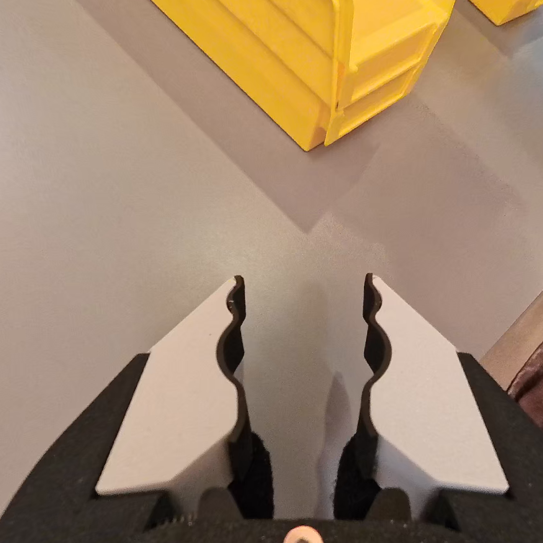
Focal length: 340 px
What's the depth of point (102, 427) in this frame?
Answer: about 73 mm
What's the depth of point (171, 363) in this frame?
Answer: about 90 mm
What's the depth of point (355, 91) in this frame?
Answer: about 212 mm
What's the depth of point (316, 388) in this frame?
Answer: about 187 mm
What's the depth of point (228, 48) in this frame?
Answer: about 260 mm
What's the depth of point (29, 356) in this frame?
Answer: about 182 mm
